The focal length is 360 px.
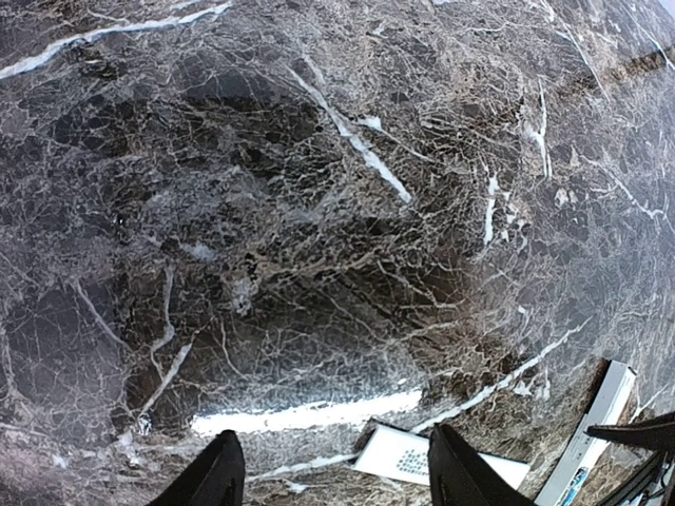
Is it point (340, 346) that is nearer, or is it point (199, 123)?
point (199, 123)

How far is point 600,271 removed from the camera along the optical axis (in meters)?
0.23

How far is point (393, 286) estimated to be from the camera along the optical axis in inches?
6.77

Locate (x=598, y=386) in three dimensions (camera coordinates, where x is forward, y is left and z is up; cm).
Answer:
(23.7, -23.2, -11.3)

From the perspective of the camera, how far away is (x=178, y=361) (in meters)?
0.14

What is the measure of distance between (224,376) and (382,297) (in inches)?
3.23

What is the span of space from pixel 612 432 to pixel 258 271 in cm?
21.6

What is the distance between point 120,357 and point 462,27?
0.26 meters

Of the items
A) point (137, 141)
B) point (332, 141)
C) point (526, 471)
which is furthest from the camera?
point (526, 471)

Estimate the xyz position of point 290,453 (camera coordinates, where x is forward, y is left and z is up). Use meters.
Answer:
(0.160, 0.019, -0.098)

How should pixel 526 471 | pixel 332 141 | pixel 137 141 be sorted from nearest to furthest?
pixel 137 141 < pixel 332 141 < pixel 526 471

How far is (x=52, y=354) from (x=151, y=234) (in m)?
0.07

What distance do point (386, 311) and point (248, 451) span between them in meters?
0.11

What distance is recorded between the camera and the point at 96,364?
0.13 m

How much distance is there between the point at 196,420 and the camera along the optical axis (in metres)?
0.15

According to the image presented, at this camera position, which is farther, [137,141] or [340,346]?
[340,346]

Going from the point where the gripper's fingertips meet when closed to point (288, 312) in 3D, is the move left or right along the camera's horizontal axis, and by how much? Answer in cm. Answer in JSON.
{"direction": "left", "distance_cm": 2.0}

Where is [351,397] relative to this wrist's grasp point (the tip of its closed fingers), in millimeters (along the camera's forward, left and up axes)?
(76, -9, -16)

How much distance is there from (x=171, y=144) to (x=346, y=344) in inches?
4.69

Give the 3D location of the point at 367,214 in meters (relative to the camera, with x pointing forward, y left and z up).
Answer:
(0.167, -0.018, 0.019)

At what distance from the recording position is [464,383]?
188 millimetres

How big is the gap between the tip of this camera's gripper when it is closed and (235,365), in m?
0.07

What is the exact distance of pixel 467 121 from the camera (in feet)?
0.60

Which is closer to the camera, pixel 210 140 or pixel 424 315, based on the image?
pixel 210 140

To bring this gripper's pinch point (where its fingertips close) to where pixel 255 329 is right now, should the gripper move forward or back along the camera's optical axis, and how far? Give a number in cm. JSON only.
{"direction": "forward", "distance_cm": 6.1}

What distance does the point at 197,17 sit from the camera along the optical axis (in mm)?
139

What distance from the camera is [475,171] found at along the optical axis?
18.5 centimetres
